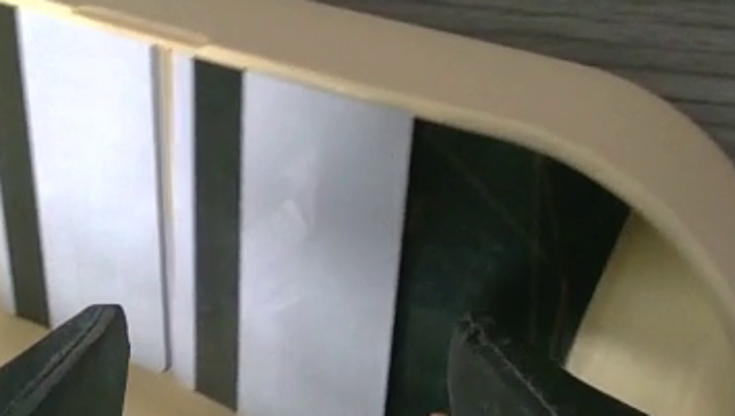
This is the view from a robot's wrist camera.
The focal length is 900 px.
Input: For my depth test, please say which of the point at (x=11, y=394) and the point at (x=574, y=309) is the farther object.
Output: point at (x=574, y=309)
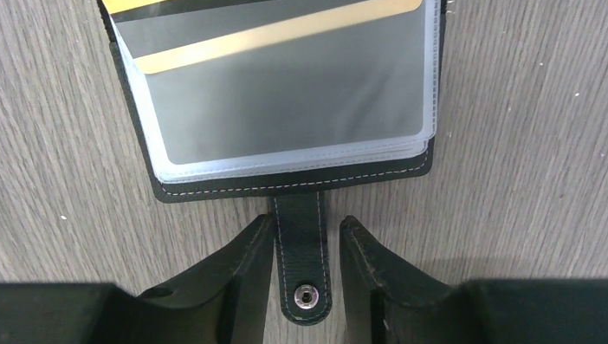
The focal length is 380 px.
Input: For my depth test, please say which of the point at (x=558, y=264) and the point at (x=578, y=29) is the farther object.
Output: point at (x=558, y=264)
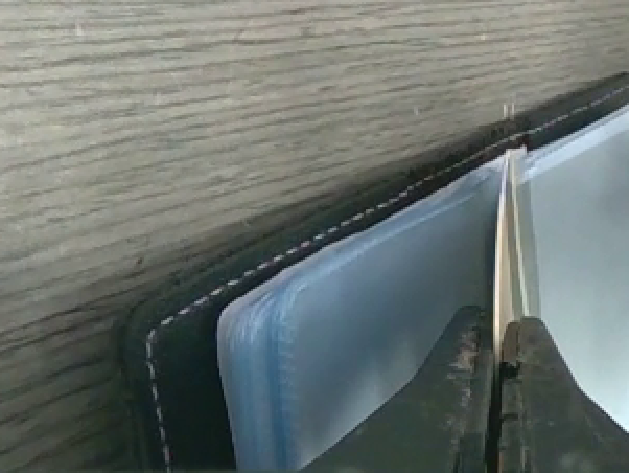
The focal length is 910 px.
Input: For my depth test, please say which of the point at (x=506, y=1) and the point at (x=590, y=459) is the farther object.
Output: point at (x=506, y=1)
